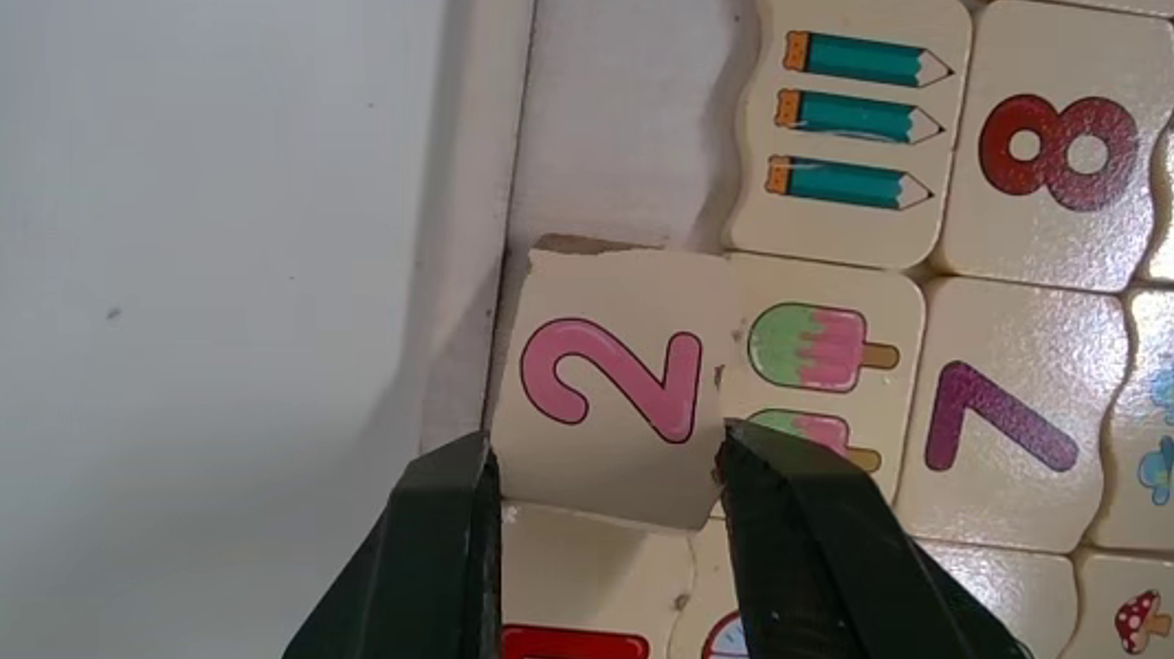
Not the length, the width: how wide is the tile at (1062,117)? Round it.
I'd put it at 1 in.
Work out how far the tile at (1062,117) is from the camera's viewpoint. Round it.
About 4 in from the camera.
